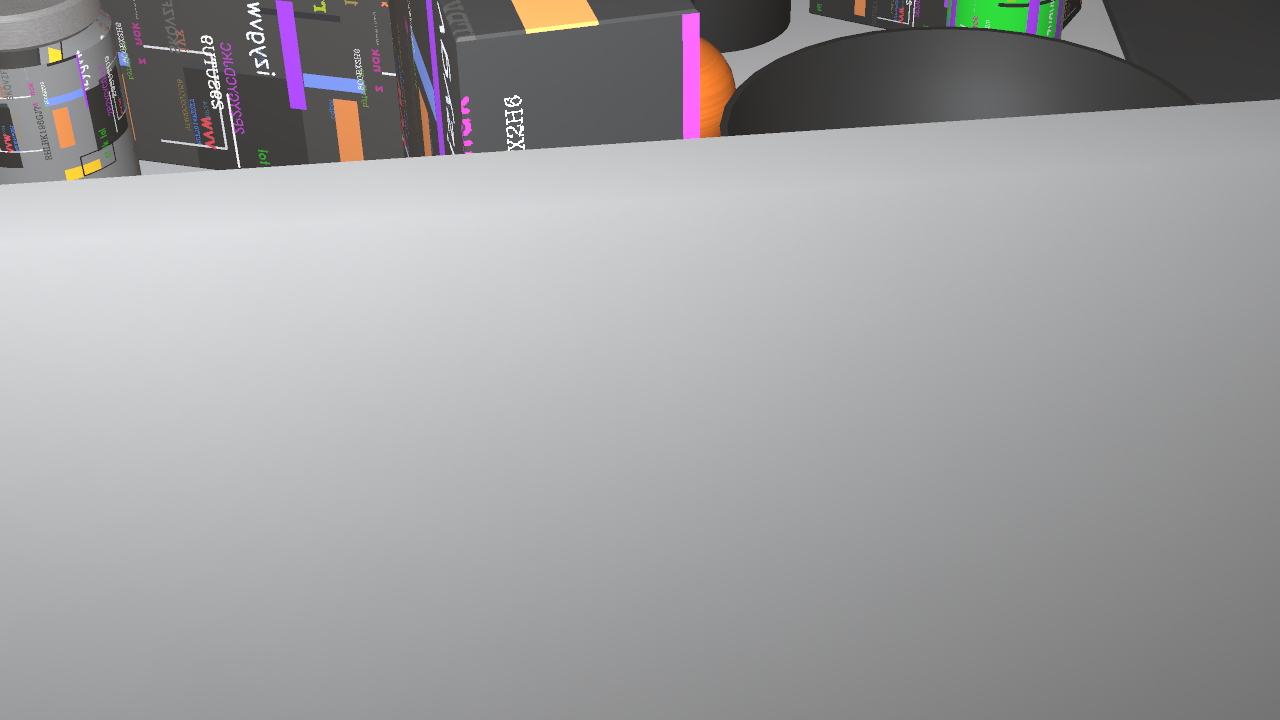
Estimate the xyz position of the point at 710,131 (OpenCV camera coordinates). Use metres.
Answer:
(0.031, -0.101, 0.806)

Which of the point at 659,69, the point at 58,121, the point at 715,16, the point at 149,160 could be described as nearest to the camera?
the point at 659,69

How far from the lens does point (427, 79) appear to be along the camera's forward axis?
1.709ft

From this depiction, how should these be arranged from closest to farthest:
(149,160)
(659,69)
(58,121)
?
(659,69) < (58,121) < (149,160)

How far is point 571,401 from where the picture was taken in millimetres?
325

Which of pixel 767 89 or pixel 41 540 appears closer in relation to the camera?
pixel 41 540

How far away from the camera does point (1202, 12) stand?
0.930 meters

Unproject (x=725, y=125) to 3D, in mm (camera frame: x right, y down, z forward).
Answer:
(33, -91, 707)

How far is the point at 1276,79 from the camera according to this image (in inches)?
34.08

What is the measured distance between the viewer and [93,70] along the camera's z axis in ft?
2.392

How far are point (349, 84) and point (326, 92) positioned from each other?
1.2 centimetres

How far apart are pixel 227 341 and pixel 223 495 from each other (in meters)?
0.033

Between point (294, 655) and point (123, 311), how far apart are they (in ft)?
0.271

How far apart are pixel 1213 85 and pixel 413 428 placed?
25.04 inches

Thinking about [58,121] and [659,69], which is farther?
[58,121]

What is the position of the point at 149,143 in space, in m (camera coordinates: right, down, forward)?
(-0.223, -0.099, 0.833)

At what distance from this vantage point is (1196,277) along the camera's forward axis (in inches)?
12.78

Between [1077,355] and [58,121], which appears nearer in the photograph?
[1077,355]

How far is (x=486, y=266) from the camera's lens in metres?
0.308

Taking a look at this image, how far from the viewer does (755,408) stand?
33.1cm

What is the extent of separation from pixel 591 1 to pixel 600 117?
0.029 m

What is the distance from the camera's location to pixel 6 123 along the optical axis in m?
0.722

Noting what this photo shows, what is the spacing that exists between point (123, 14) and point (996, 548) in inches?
22.16
